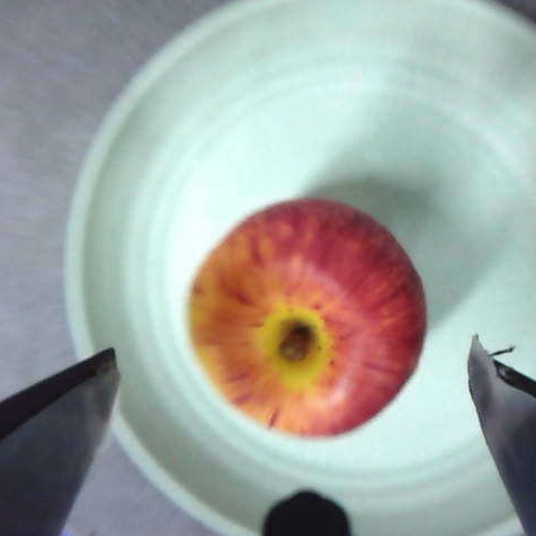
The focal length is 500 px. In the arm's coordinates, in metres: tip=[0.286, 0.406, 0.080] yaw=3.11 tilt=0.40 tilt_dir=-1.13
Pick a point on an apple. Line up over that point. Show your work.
Apple: at (308, 315)
Spot straight below the gripper: (298, 363)
Gap right in the picture ≈ 0.004 m
Gap up in the picture ≈ 0.013 m
Picture right, in the arm's axes = (cos(yaw), sin(yaw)) = (cos(3.11), sin(3.11)) = (-1.000, 0.032)
Picture up, in the arm's axes = (-sin(yaw), cos(yaw)) = (-0.032, -1.000)
Move = gap right × picture right + gap up × picture up = 0.004 × (-1.000, 0.032) + 0.013 × (-0.032, -1.000) = (-0.004, -0.013) m
Goal = tip + move = (0.286, 0.406) + (-0.004, -0.013) = (0.282, 0.393) m
Distance to move = √((-0.004)² + (-0.013)²) = 0.014 m
Lined up to begin with (within 0.02 m)? 0.014 < 0.02, so yes
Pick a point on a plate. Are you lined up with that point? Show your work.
Plate: at (158, 201)
Spot straight below the gripper: (298, 363)
Gap right in the picture ≈ -0.070 m
Gap up in the picture ≈ 0.050 m
Picture right, in the arm's axes = (cos(yaw), sin(yaw)) = (cos(3.11), sin(3.11)) = (-1.000, 0.032)
Picture up, in the arm's axes = (-sin(yaw), cos(yaw)) = (-0.032, -1.000)
Move = gap right × picture right + gap up × picture up = -0.070 × (-1.000, 0.032) + 0.050 × (-0.032, -1.000) = (0.068, -0.052) m
Goal = tip + move = (0.286, 0.406) + (0.068, -0.052) = (0.354, 0.354) m
Distance to move = √(0.068² + (-0.052)²) = 0.086 m
Lined up (within 0.02 m)? 0.086 ≥ 0.02, so no
